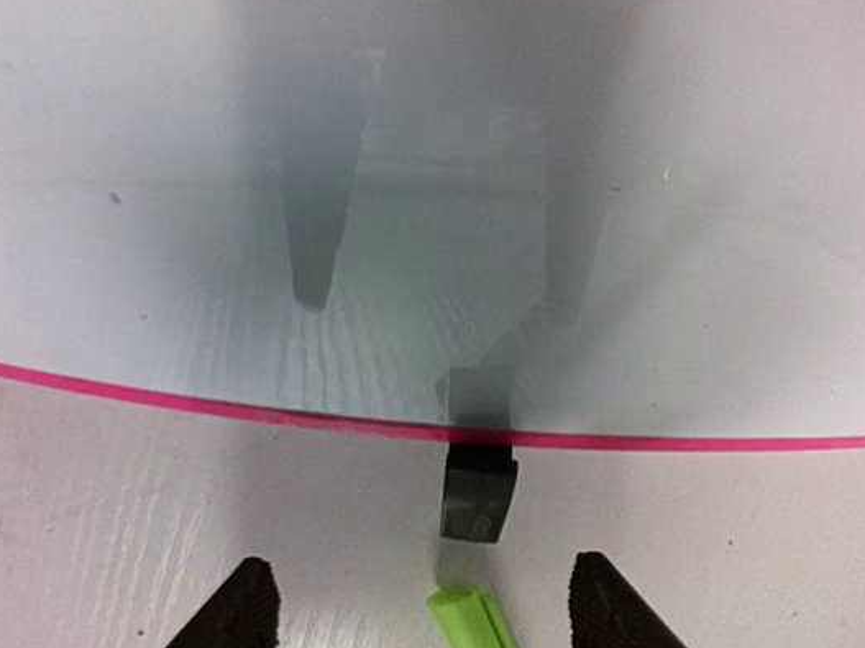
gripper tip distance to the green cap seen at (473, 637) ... 40 mm.
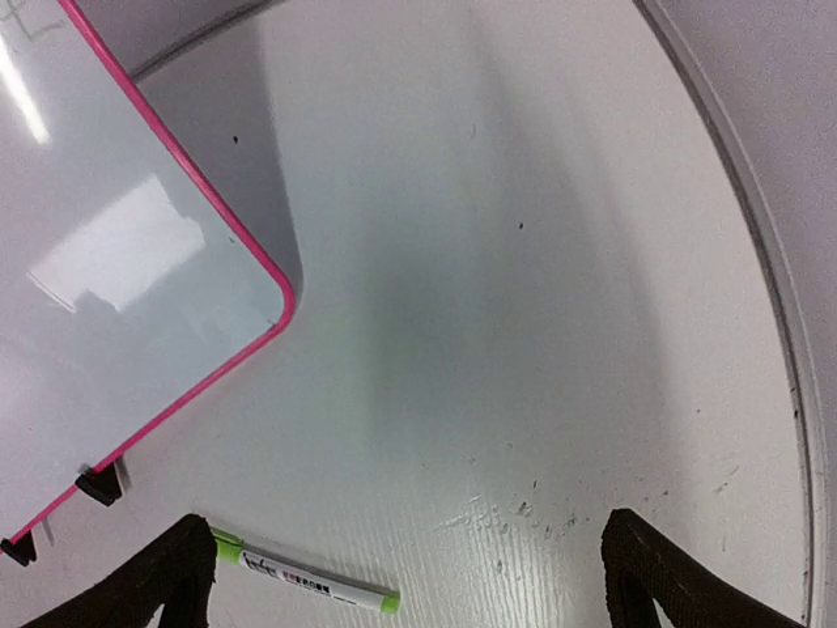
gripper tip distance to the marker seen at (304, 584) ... 185 mm.
